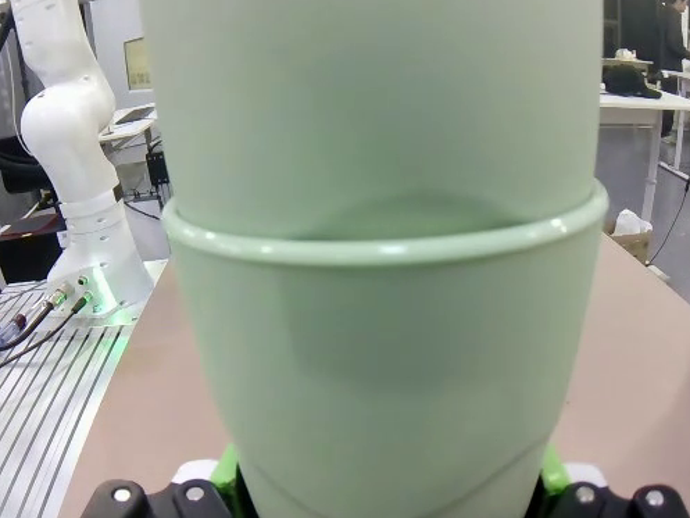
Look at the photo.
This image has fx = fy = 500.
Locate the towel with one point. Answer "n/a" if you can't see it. n/a
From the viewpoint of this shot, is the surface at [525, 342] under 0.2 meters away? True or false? True.
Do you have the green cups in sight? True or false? True.
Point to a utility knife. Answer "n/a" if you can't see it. n/a
